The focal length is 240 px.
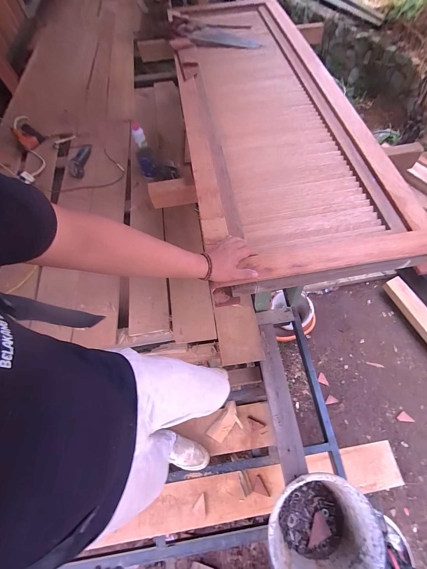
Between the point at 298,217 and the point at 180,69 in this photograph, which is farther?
the point at 180,69

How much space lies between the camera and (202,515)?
3.193 ft

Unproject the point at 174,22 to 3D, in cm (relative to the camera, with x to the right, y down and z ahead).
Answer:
(-16.0, -115.6, 126.1)

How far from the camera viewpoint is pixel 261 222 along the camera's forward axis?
0.68 metres

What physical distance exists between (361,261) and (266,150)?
1.721 ft

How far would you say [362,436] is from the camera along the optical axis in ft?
4.01

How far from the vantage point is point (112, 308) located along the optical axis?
1133mm

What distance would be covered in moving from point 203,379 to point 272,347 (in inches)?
20.10

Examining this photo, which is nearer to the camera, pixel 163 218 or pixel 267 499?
pixel 267 499

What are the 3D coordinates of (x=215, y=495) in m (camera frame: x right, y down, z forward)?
(0.010, 0.990, 1.004)

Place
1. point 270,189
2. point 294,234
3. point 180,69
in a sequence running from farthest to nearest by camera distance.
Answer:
1. point 180,69
2. point 270,189
3. point 294,234

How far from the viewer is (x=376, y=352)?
58.12 inches

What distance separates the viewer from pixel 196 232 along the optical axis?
4.902 ft

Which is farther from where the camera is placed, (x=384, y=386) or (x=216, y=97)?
(x=384, y=386)

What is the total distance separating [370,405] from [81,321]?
1631 mm

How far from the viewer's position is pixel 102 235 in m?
0.37

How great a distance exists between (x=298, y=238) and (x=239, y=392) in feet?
2.42

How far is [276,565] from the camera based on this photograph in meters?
0.49

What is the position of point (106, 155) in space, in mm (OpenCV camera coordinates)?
(-650, -778, 1690)

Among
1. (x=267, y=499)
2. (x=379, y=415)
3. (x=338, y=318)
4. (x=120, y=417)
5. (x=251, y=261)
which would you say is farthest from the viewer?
(x=338, y=318)

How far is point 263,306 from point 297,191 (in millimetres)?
524

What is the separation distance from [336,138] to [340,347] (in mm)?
1278

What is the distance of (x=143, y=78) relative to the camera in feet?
7.21
